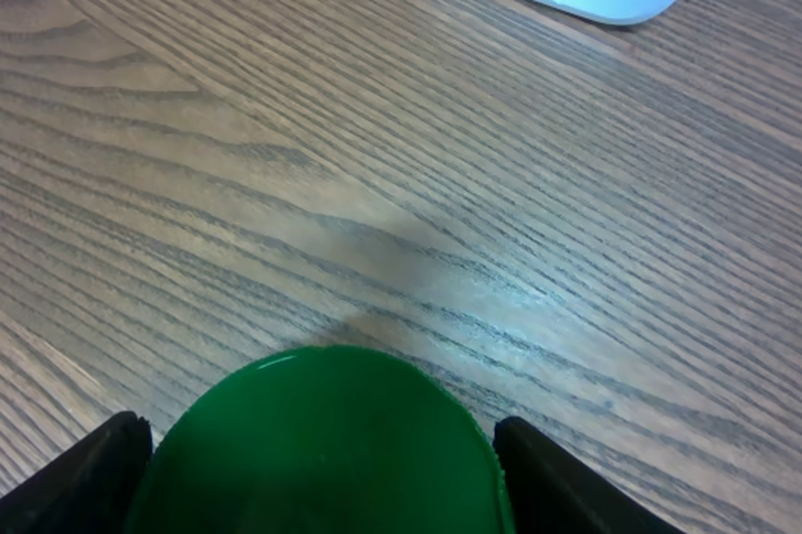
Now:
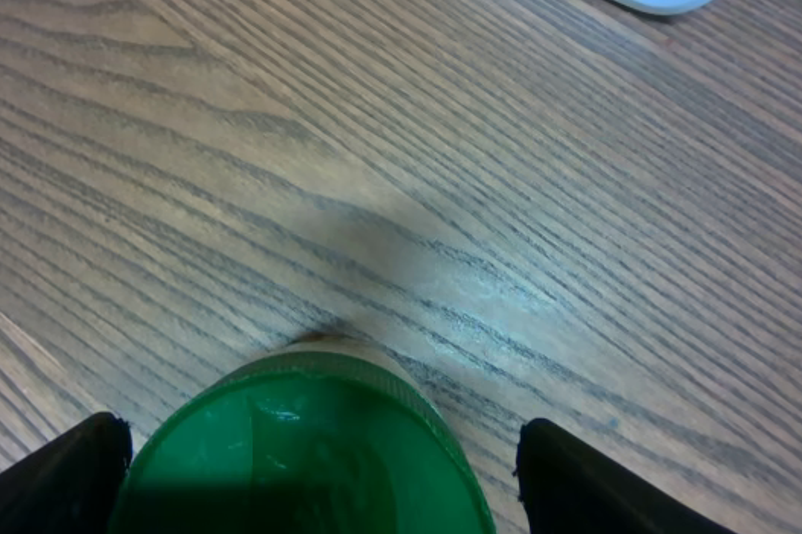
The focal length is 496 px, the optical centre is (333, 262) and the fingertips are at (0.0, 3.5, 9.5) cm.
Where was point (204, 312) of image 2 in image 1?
[225, 328]
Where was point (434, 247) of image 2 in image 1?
[429, 253]
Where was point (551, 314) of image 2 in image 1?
[542, 307]
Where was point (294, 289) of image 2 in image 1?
[305, 302]
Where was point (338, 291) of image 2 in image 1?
[345, 300]
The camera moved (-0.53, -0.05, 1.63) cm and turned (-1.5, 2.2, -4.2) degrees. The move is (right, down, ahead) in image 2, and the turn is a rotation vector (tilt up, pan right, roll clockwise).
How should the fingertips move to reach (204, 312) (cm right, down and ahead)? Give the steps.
Match in image 1: (225, 328)
Lens distortion: small
Without the rotation = (225, 328) rotated by (1.5, -2.2, 4.2) degrees = (201, 307)
Disparity in y = 307 − 312 = -5 px, too small to triangulate
Depth by eye ≈ 17.0 cm
Right of the camera = (x − centre x) × depth / focal length = (204 − 333) × 17.0 / 496 = -4.4 cm
Down from the camera = (y − centre y) × depth / focal length = (312 − 262) × 17.0 / 496 = 1.7 cm
From the fingertips = (right, down, depth) − fingertips = (-4.4, 1.7, 17.0) − (0.0, 3.5, 9.5) = (-4.4, -1.8, 7.5) cm
Between the fingers? no
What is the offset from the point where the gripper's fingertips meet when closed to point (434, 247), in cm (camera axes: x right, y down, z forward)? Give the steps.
Match in image 1: (429, 253)
Lens distortion: small
Without the rotation = (429, 253) rotated by (1.5, -2.2, 4.2) degrees = (410, 246)
Disparity in x = 410 − 434 = -24 px
Pixels from centre = 410 − 333 = 77 px
Depth = (focal length × move right − pixels from centre × move ahead) / disparity = (496 × (-0.53) − 77 × 1.63) / (-24) = (-262.88 − 125.51) / (-24) = -388.39 / (-24) = 16.2 cm
Right of the camera = (x − centre x) × depth / focal length = (434 − 333) × 16.2 / 496 = 3.3 cm
Down from the camera = (y − centre y) × depth / focal length = (247 − 262) × 16.2 / 496 = -0.5 cm
From the fingertips = (right, down, depth) − fingertips = (3.3, -0.5, 16.2) − (0.0, 3.5, 9.5) = (3.3, -4.0, 6.7) cm
Between the fingers? no
